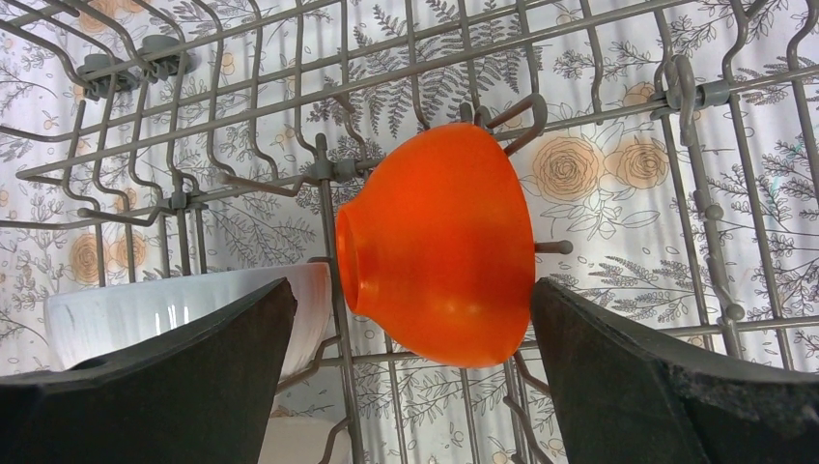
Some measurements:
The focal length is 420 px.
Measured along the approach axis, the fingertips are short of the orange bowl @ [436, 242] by 0.02 m.
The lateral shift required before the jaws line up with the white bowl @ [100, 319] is 0.11 m to the left.
